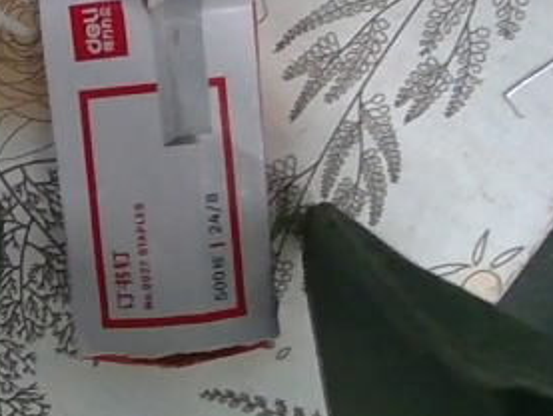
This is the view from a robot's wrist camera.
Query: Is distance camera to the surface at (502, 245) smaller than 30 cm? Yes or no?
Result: yes
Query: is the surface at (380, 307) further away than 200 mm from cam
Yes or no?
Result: no
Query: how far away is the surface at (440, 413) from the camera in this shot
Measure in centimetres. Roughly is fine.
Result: It's 9 cm away.
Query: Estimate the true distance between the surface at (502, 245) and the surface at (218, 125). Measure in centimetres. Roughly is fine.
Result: Just about 6 cm.
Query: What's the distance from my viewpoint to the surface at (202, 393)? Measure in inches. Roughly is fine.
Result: The camera is 6 in from the surface at (202, 393).
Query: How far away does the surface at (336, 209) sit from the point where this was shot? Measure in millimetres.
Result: It's 146 mm away.
